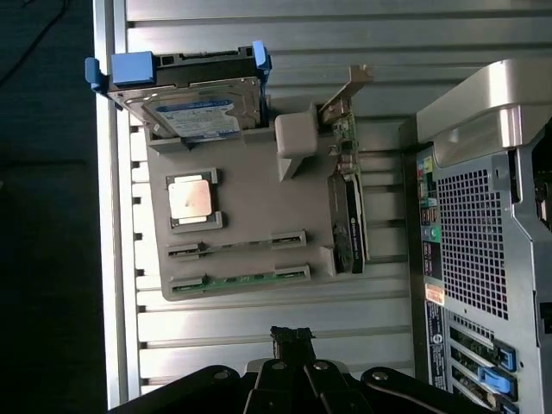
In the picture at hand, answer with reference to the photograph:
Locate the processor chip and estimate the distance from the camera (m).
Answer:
[193,197], 0.355 m

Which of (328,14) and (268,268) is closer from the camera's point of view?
(268,268)

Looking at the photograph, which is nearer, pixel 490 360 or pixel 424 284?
pixel 490 360

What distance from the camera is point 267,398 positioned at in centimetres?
8.5

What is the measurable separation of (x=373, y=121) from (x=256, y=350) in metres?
0.291

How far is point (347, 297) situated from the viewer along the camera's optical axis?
0.379 m

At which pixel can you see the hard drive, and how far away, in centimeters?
[203,116], 28.4 centimeters

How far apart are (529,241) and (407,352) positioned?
8.44 inches

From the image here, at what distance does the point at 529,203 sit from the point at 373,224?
168 mm

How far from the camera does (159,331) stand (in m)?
0.373

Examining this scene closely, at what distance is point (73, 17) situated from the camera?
4.136ft

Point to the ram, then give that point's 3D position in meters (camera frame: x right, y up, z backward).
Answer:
(242,279), at (-0.034, -0.071, -0.353)

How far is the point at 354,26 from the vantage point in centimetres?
39.2

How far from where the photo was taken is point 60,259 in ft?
3.973

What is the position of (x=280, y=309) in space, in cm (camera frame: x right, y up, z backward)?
(0.6, -10.9, -37.6)

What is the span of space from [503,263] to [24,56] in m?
1.618

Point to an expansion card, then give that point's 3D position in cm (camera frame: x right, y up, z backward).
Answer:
[349, 225], at (6.5, -1.3, -29.9)

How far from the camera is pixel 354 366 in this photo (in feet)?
1.234

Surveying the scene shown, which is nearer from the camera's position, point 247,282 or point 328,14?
point 247,282

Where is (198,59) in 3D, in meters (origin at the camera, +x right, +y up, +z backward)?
(-0.051, 0.100, -0.223)

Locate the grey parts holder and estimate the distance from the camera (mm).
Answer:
[251,197], 369 mm

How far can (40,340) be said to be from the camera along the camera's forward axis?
1.199 metres
